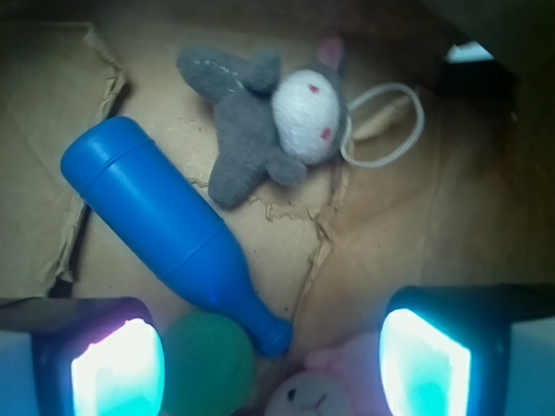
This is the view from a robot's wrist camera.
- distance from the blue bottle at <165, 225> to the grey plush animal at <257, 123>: 5 centimetres.
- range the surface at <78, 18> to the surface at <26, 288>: 13 centimetres.
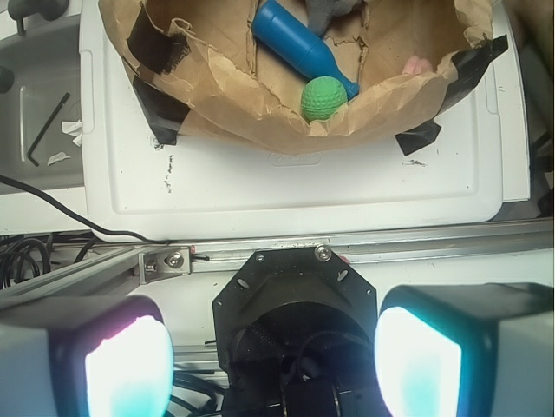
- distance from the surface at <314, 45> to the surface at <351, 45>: 5 centimetres.
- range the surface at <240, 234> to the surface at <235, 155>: 8 centimetres.
